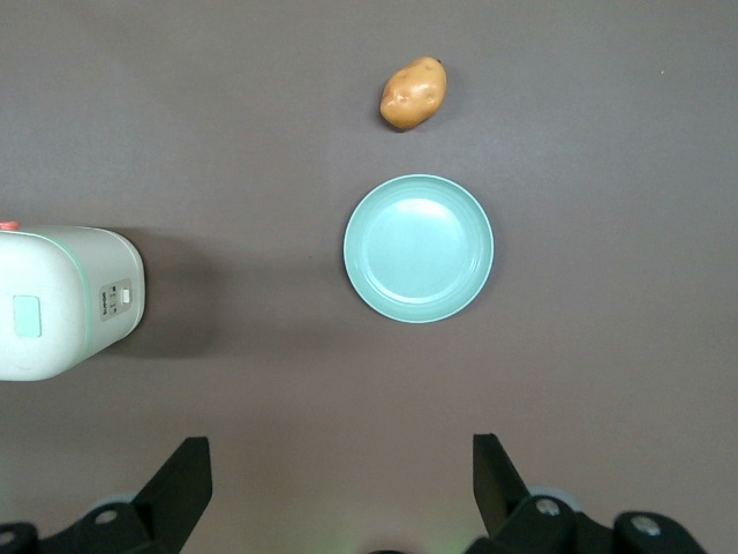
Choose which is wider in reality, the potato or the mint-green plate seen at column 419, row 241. mint-green plate
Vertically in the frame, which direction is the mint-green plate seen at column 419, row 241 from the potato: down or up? down
